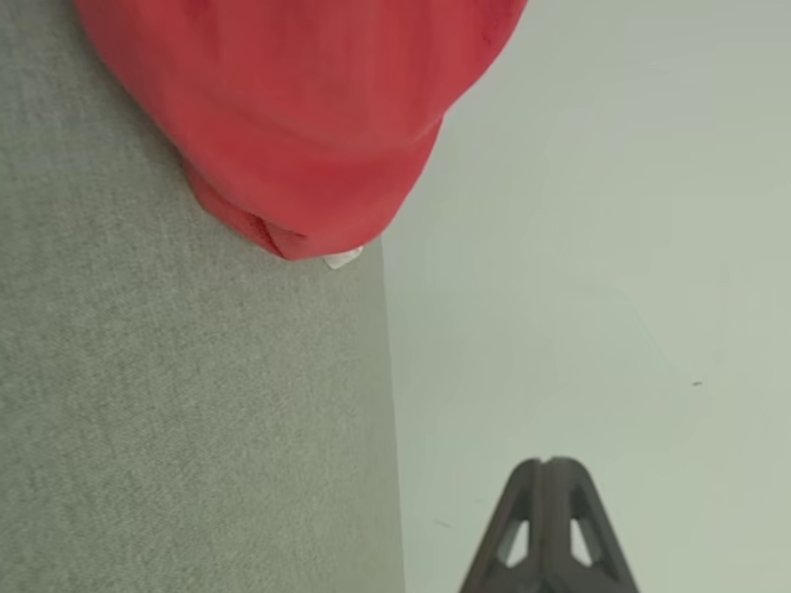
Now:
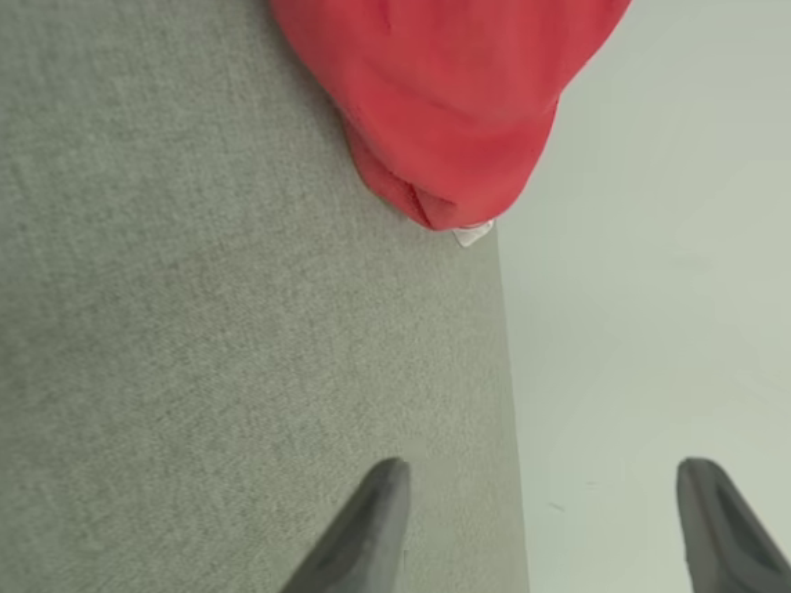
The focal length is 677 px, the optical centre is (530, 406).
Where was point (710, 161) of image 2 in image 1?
[607, 186]
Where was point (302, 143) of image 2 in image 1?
[120, 165]
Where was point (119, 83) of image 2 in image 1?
out of view
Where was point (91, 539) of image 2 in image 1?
out of view
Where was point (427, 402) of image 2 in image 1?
[276, 438]
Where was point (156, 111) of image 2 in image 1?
out of view
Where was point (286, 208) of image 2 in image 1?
[96, 239]
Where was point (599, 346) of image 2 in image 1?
[490, 361]
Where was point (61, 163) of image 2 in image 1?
out of view
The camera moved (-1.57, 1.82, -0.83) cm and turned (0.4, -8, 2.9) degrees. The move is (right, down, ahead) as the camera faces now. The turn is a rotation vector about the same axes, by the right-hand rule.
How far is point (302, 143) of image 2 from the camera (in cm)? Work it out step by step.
Same point in image 1: (120, 165)
Lens distortion: small
Corrected for the turn = (120, 165) rotated by (-0.4, 8, -2.9) degrees = (230, 204)
Disparity in x = 230 - 302 = -72 px
Pixels from centre = 230 - 530 = -300 px
Depth = (focal length * move right - pixels from centre * move ahead) / disparity = (677 * (-1.57) - (-300) * (-0.83)) / (-72) = (-1062.89 - 249) / (-72) = -1311.89 / (-72) = 18.2 cm
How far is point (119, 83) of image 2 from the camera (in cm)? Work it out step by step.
Same point in image 1: out of view, so can't triangulate
Estimated depth ≈ 12.2 cm
